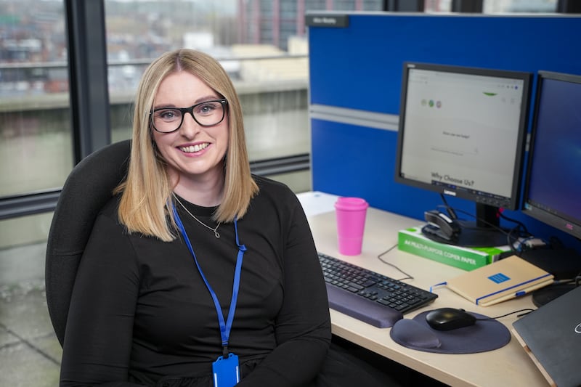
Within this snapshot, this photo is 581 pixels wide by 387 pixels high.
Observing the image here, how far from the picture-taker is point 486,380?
1192 mm

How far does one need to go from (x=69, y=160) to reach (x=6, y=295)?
1.75 feet

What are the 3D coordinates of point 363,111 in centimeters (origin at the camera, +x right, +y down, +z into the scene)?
(25, -28, 231)

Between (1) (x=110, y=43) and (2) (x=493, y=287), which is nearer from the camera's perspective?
(2) (x=493, y=287)

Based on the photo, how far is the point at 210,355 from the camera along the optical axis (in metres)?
1.34

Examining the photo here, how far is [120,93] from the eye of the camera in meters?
2.45

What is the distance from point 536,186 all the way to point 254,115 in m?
1.64

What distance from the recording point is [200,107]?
1.38m

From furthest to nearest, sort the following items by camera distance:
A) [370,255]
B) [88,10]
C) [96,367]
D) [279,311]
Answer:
[88,10] → [370,255] → [279,311] → [96,367]

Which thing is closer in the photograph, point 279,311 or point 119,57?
point 279,311

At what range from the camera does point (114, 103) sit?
7.91 ft

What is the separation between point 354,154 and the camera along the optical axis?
2.37 metres

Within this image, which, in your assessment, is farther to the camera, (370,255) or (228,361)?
(370,255)

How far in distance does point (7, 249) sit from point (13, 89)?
545mm

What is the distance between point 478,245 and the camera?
1.75m

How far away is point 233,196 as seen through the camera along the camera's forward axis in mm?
1425

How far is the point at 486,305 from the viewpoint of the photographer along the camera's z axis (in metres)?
1.51

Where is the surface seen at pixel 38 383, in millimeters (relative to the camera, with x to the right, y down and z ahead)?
(-903, 681, 2398)

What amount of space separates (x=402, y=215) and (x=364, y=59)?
1.78ft

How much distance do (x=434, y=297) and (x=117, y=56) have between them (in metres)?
1.51

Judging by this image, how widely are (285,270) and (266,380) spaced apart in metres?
0.25

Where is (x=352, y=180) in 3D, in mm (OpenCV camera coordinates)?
(222, -47, 2395)

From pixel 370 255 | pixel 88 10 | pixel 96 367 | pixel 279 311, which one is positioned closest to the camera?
pixel 96 367
